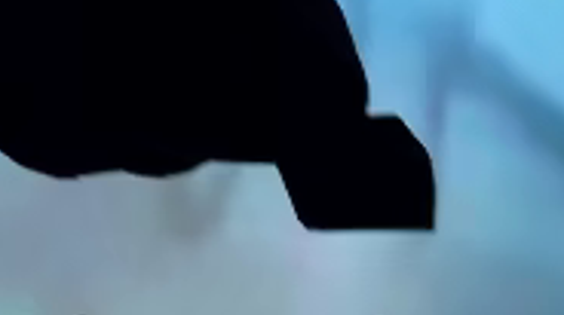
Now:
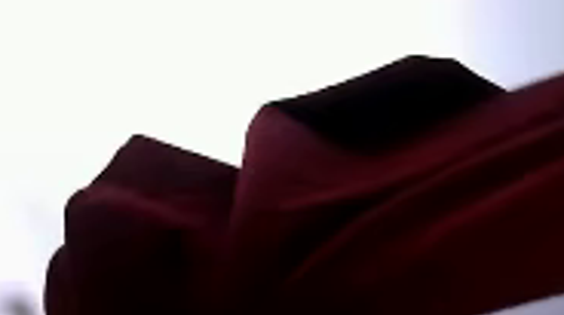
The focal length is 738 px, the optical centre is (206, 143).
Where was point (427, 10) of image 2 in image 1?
out of view
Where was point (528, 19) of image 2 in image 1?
out of view
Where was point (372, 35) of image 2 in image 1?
out of view
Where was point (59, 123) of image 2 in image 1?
out of view
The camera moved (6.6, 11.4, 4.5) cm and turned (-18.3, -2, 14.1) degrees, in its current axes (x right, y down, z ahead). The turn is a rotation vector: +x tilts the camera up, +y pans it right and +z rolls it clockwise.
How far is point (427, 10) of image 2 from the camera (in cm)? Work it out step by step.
Match in image 1: out of view, so can't triangulate
Depth by eye ≈ 32.1 cm
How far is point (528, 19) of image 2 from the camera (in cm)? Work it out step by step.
Match in image 1: out of view, so can't triangulate
Depth by eye ≈ 33.0 cm
